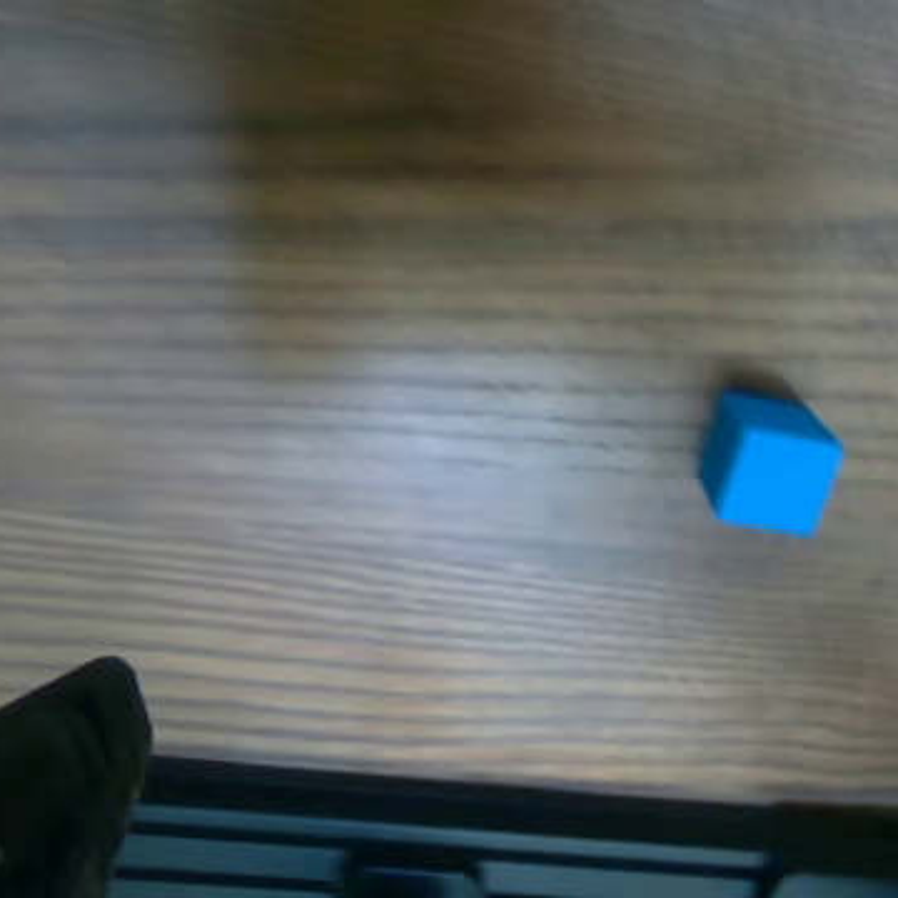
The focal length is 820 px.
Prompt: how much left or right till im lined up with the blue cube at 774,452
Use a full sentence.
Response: To line the gripper up with the blue cube at 774,452, it needs to move 54 millimeters to the right.

